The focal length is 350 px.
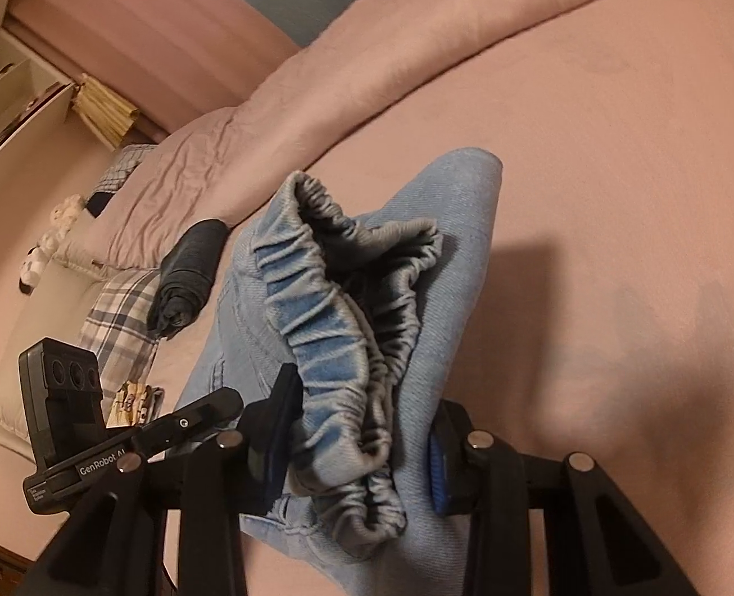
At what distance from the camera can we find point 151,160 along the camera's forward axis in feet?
3.233

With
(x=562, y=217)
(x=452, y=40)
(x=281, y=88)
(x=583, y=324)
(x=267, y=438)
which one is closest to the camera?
(x=267, y=438)

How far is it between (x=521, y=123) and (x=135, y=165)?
1419 millimetres

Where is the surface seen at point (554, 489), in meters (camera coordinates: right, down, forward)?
(0.046, 0.047, 0.066)

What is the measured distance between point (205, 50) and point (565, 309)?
1.494 m

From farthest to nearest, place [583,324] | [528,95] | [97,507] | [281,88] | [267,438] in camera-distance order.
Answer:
1. [281,88]
2. [528,95]
3. [583,324]
4. [267,438]
5. [97,507]

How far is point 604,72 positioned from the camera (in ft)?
0.648

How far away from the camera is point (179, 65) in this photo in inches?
40.94

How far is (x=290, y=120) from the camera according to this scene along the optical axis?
0.510 meters

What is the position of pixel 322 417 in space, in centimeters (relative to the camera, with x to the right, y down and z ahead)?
(-1.2, 3.4, 9.5)

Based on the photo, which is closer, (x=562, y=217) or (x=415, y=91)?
(x=562, y=217)

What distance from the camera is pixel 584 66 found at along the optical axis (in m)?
0.217

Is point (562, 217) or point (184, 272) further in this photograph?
point (184, 272)

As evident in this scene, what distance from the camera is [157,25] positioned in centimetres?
87.3

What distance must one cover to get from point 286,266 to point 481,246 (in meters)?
0.067

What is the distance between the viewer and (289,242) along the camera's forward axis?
0.097 m

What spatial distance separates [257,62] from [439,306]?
139.2 cm

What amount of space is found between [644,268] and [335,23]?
1.054 metres

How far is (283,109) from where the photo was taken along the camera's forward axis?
2.274 feet

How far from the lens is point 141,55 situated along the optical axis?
0.968m

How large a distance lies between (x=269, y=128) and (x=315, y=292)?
68.6 cm

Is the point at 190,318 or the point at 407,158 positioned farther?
the point at 190,318

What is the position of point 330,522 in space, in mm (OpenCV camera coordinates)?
(-11, 71, 93)
